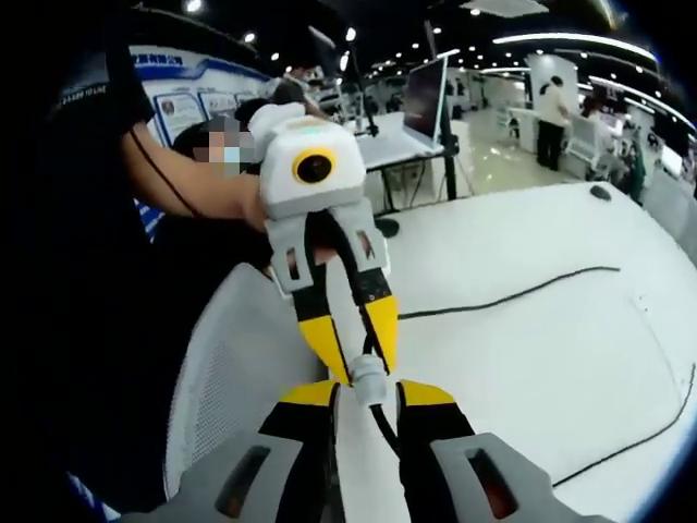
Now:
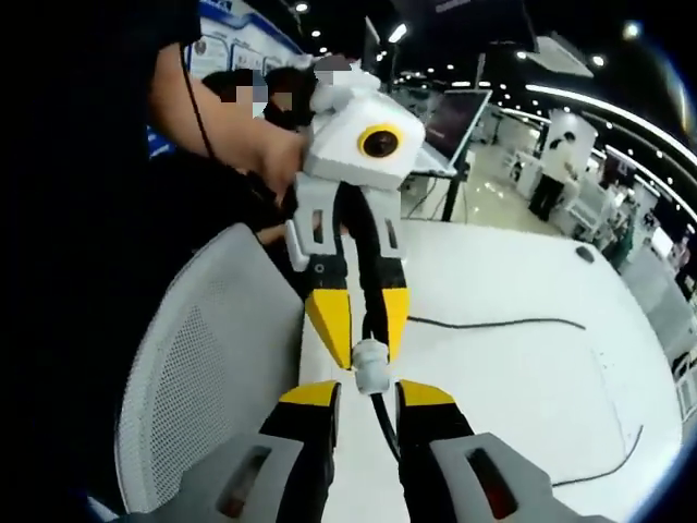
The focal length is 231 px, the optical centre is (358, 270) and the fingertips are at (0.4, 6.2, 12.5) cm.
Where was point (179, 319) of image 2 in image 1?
[207, 359]
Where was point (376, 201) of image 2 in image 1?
[344, 217]
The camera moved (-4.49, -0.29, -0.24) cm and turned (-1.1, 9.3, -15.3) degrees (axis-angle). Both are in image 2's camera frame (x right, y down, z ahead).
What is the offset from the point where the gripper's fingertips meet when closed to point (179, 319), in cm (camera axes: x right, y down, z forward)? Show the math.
Match in image 1: (207, 359)
Lens distortion: too large to triangulate
Estimated depth ≈ 17.5 cm
Right of the camera ≈ -17.9 cm
Down from the camera ≈ 4.9 cm
From the fingertips = (right, down, depth) - fingertips = (-17.9, 4.9, 17.5) - (0.4, 6.2, 12.5) = (-18.3, -1.3, 5.0) cm
Is that point where the fingertips would close? no
